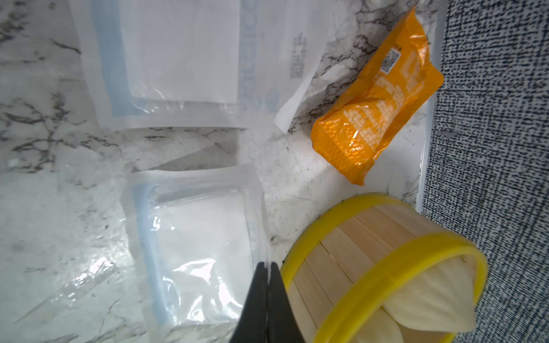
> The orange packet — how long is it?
approximately 9.6 cm
